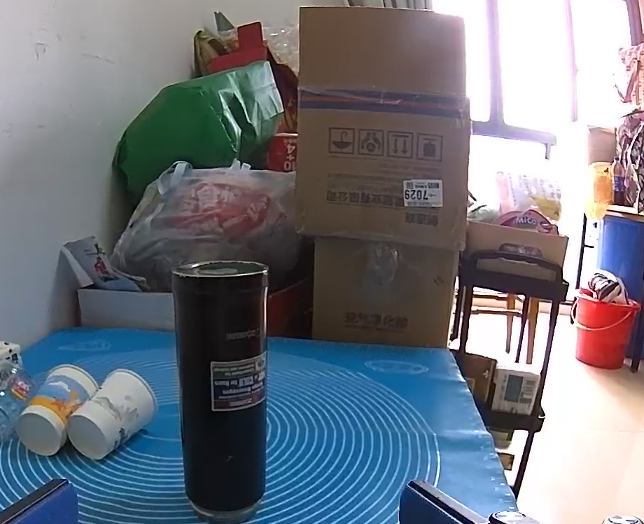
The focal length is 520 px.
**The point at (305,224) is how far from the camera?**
Approx. 81.4 centimeters.

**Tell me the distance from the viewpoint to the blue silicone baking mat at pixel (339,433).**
Approx. 53.8 centimeters.

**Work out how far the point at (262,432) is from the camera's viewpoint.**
Approx. 36.7 centimeters.

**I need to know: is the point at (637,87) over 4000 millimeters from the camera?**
No.

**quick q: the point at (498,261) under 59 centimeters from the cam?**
No.

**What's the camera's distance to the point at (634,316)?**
Approx. 216.0 centimeters.

